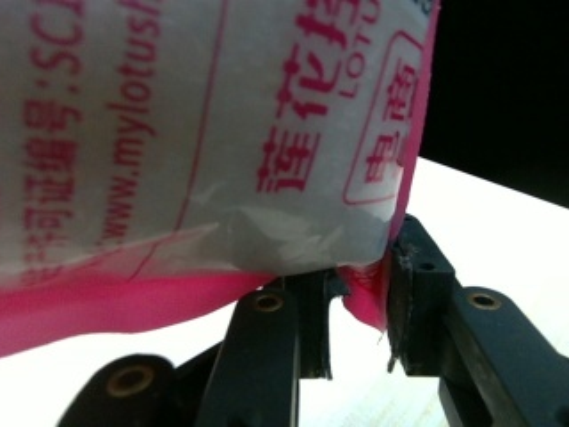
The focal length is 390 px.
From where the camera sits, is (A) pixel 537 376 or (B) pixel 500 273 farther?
(B) pixel 500 273

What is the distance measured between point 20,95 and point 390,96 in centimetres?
4.9

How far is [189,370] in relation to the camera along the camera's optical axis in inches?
2.60

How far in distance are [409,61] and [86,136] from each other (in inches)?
1.87

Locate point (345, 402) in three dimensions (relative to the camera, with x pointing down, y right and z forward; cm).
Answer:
(7.0, 2.3, 14.0)

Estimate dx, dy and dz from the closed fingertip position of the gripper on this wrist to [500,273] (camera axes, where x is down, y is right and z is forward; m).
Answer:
(0.024, 0.094, 0.081)

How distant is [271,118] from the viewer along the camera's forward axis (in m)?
0.054

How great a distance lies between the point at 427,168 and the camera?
0.287m

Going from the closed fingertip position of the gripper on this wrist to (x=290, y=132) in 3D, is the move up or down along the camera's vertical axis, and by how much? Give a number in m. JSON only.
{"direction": "up", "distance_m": 0.019}

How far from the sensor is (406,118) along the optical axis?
0.066 m

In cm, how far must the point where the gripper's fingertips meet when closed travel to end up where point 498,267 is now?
12.8

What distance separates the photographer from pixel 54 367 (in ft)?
0.518

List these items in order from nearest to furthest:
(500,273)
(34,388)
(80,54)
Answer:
(80,54), (34,388), (500,273)

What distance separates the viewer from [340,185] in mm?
66

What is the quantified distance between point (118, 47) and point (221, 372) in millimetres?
43

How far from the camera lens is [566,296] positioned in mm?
178

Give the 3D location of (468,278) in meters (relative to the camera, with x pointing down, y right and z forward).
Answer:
(0.033, 0.095, 0.190)

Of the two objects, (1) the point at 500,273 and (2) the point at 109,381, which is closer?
(2) the point at 109,381

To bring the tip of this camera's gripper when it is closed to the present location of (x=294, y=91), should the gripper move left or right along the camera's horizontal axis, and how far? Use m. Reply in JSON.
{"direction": "left", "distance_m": 0.019}

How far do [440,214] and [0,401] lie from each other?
23.0 centimetres

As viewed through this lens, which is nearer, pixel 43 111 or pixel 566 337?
pixel 43 111

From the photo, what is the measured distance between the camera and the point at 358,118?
0.061m

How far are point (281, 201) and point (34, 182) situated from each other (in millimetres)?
33

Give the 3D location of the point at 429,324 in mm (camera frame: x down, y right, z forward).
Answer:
(22, 29, 75)

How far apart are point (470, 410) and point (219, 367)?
0.044 m

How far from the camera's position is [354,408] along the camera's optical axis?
138 mm

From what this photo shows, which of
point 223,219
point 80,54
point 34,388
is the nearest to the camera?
point 80,54
